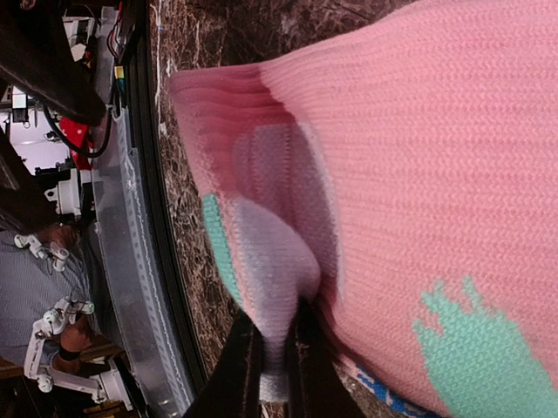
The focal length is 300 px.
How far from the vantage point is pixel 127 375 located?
78.8 cm

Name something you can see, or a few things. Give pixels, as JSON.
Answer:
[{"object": "sock", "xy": [411, 165]}]

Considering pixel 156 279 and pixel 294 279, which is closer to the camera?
pixel 294 279

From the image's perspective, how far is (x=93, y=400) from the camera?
75.4cm

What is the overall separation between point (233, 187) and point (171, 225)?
13.6 cm

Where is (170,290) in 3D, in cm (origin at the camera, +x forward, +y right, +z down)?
(22.1, -7.9, 6.4)

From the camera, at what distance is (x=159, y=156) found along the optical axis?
0.197m

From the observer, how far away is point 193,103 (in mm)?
74

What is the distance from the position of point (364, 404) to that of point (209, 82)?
0.368 feet

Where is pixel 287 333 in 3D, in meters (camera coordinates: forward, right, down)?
(0.068, 0.004, 0.030)

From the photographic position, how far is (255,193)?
0.248 feet

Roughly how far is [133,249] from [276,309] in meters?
0.269

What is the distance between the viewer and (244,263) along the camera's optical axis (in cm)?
6.7

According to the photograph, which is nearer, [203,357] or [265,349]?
[265,349]

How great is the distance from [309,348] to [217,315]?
0.113 m

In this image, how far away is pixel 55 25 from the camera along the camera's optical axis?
7.3cm

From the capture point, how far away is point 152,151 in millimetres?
212

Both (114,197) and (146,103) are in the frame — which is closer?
(146,103)
